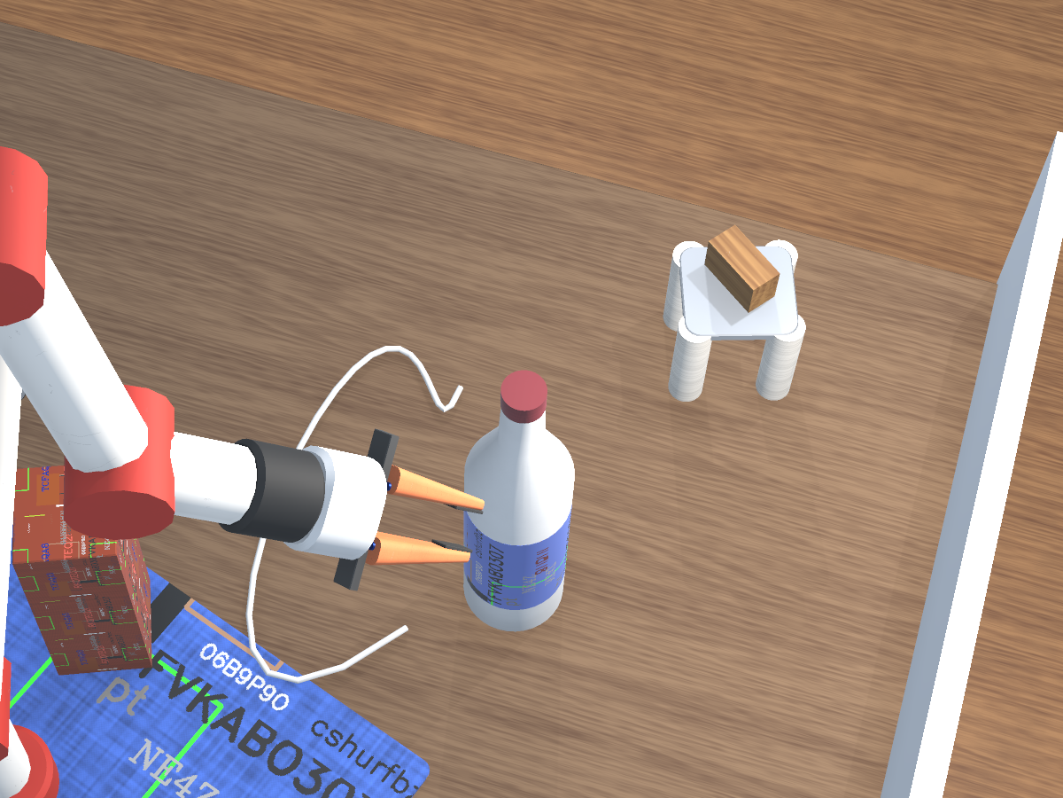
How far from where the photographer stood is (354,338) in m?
1.769

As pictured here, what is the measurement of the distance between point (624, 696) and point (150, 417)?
0.614 m

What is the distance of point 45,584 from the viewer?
4.854 feet

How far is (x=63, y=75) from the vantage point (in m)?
1.889

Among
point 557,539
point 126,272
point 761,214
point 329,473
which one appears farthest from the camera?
point 761,214

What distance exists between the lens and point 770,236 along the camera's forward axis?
1.829m

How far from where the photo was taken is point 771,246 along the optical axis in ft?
5.625

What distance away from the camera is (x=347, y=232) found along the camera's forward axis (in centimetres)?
181.9

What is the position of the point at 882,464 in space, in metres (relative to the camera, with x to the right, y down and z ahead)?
(0.277, 0.051, 1.727)

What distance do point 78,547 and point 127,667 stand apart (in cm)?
19.0

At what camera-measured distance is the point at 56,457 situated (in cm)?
170.8

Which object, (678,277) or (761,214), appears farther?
(761,214)

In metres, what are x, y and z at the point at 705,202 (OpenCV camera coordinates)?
(0.226, -0.255, 2.841)

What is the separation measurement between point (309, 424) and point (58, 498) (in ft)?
0.963

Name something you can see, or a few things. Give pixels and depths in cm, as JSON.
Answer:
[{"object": "box", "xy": [79, 582], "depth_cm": 148.3}]

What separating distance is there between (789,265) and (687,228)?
5.89 inches

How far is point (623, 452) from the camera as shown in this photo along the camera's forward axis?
5.659ft

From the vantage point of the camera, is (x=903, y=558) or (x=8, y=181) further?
(x=903, y=558)
